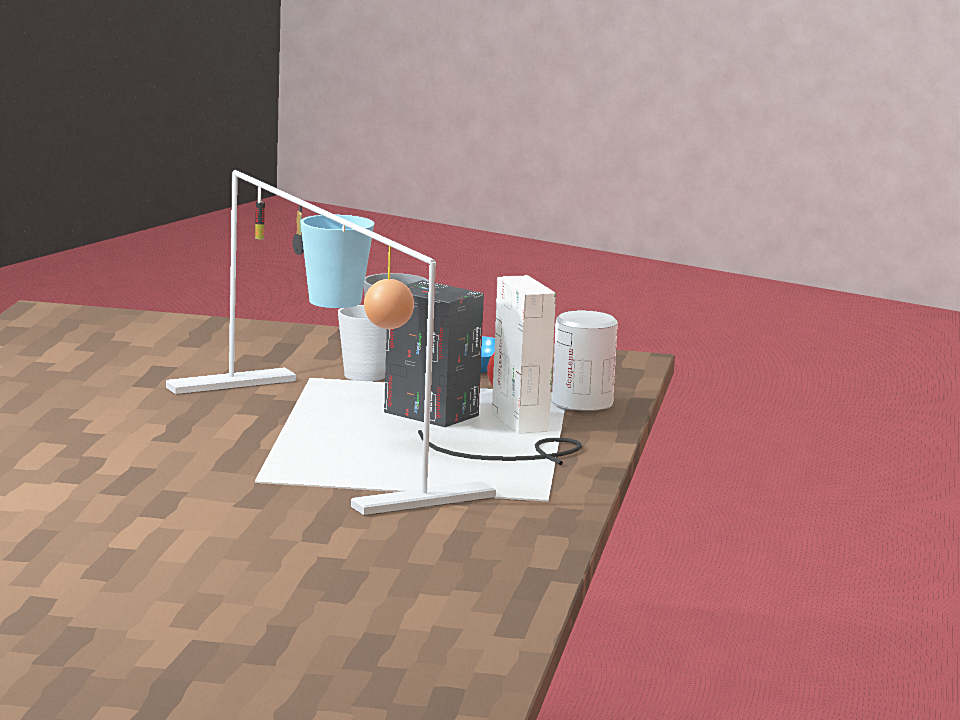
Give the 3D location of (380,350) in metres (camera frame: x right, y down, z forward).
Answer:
(-0.123, -0.012, 3.364)

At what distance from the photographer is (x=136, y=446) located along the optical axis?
3.071 m

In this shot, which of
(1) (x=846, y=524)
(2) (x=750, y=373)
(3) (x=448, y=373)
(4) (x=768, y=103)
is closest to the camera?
(3) (x=448, y=373)

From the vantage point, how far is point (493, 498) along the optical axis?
115.80 inches

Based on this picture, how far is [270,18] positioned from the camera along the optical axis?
7.406 metres

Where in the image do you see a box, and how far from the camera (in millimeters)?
(447, 357), 3163 millimeters

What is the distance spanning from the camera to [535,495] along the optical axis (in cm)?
295.1

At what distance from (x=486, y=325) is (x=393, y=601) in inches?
143.99

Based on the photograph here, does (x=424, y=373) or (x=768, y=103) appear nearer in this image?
(x=424, y=373)

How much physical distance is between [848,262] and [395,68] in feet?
4.530

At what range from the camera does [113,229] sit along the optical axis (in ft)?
22.867

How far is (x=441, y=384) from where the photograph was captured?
10.419 ft

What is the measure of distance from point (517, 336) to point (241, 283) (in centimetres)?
346.0

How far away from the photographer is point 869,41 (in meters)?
6.563

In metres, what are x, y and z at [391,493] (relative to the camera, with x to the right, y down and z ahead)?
(-0.094, 0.142, 2.905)

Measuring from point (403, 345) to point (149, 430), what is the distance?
0.313 m

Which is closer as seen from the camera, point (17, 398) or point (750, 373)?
point (17, 398)

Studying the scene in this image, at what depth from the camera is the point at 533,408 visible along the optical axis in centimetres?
317.2
